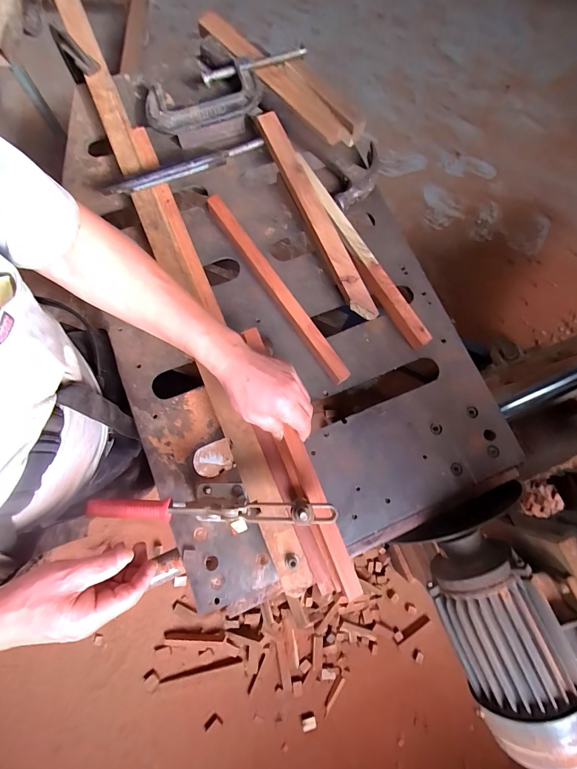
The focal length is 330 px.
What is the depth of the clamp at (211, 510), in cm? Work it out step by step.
Edges: (84, 512), (338, 512)
Actual size across the line of sight ≈ 31.5 cm
Apparent size = 338 - 84 = 254 px
Distance from the camera = focal length · actual size / apparent size = 330 · 31.5 / 254 = 40.9 cm
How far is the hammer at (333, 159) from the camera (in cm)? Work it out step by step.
Edges: (265, 92), (353, 206)
Actual size across the line of sight ≈ 25.4 cm
Apparent size = √((353 - 265)² + (206 - 92)²) = 144 px
Distance from the camera = focal length · actual size / apparent size = 330 · 25.4 / 144 = 58.2 cm
